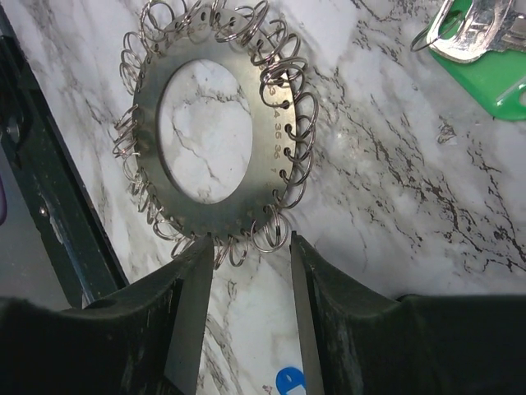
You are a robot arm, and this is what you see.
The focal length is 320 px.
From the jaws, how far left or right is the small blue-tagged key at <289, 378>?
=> 2.0 cm to the right, approximately.
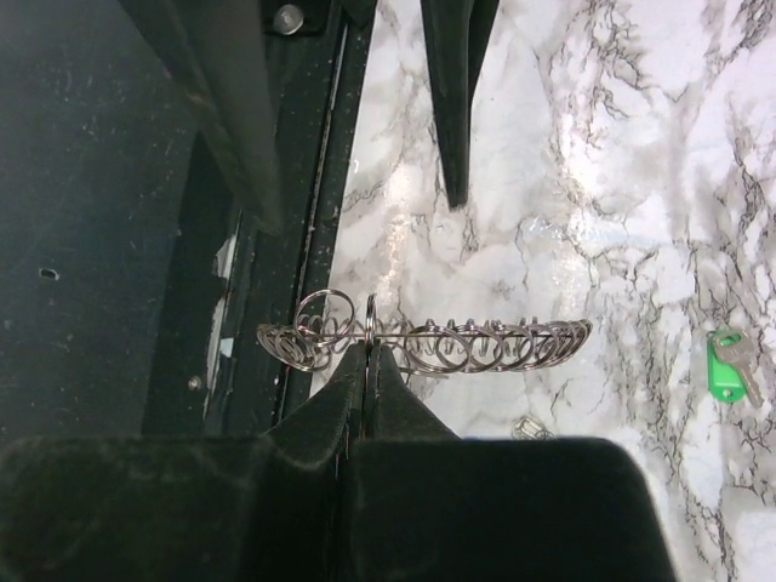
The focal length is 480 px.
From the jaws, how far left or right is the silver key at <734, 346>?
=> 24.5 cm to the right, approximately.
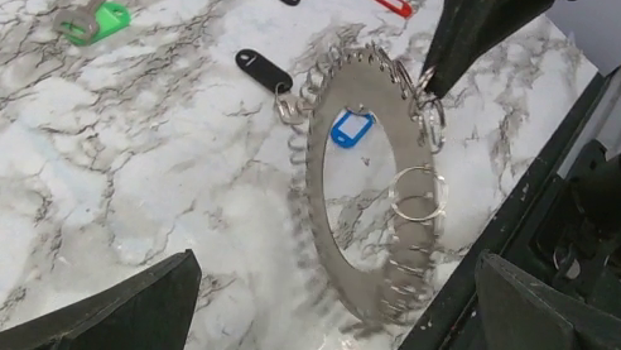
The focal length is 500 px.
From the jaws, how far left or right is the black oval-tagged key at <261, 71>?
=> 6.6 cm to the left, approximately.
